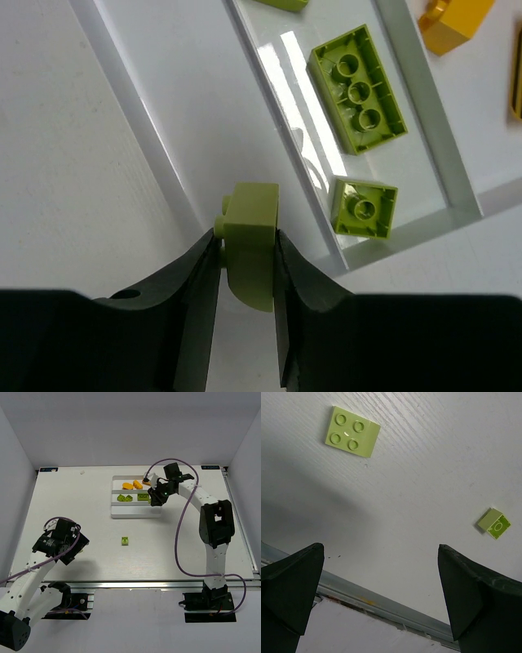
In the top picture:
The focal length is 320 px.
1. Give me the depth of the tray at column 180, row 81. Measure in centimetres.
Looks like 20.2 cm.
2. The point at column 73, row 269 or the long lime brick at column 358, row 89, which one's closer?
I'd say the long lime brick at column 358, row 89.
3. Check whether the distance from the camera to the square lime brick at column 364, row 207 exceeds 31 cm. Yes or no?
No
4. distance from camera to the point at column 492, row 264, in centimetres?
Roughly 21.3 cm.
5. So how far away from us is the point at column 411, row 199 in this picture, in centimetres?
About 20.6 cm from the camera.
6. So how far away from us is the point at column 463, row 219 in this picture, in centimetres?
18.1 cm.
